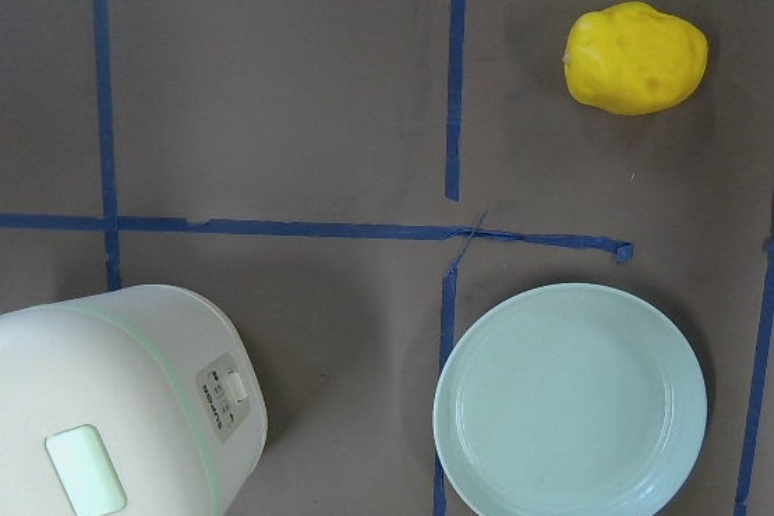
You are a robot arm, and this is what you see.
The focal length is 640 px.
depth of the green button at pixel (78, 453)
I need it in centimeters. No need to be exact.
I'd estimate 30 centimeters.
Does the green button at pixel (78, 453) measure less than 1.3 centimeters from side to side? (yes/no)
No.
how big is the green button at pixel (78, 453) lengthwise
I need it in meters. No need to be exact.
It's about 0.04 meters long.
